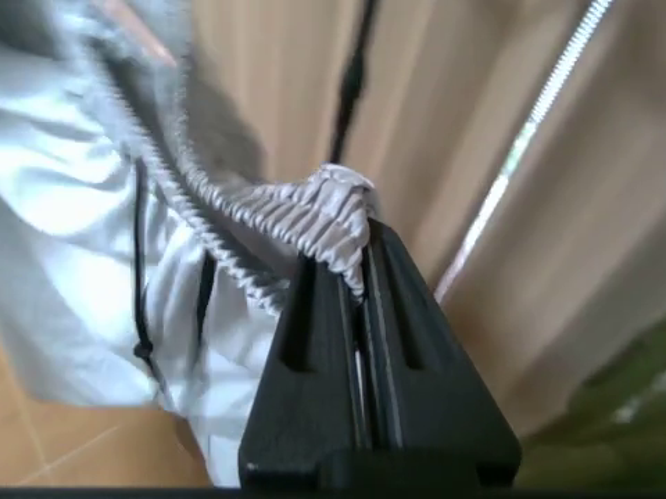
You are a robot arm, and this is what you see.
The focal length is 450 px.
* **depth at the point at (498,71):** 62.9 cm.
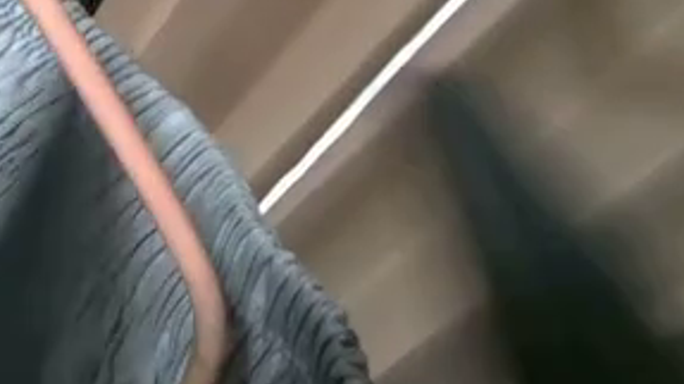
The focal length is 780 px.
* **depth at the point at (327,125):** 77.5 cm.
